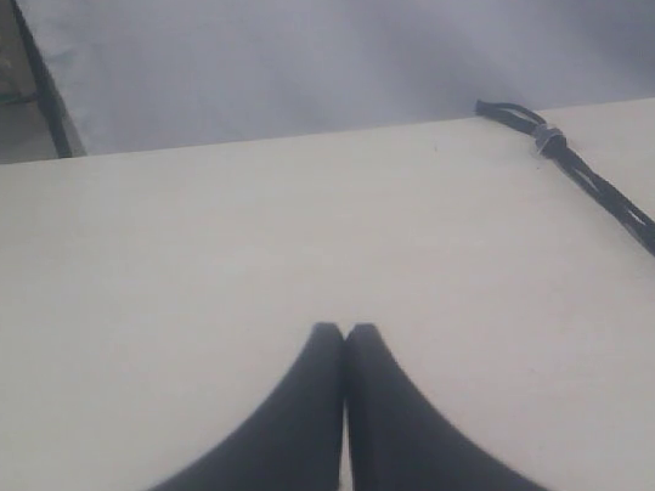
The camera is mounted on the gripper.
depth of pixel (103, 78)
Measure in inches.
That's 32.8 inches.
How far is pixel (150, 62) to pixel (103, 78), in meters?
Best guess: 0.068 meters.
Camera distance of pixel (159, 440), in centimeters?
The camera is 35.1 centimeters from pixel (159, 440).
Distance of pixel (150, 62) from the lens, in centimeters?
I'd estimate 82.7 centimeters.
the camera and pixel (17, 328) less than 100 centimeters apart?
Yes
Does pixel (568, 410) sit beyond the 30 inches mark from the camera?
No
